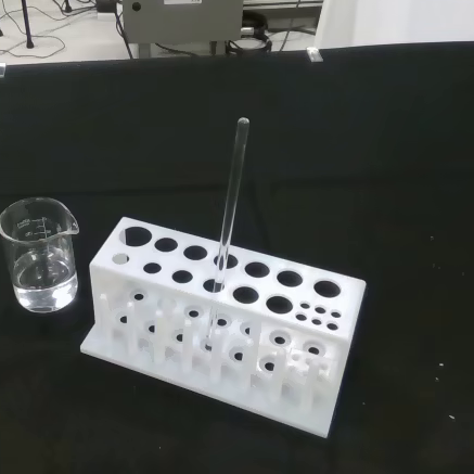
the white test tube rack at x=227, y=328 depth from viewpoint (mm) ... 563
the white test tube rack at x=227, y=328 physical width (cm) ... 13
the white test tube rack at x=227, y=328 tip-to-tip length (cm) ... 23
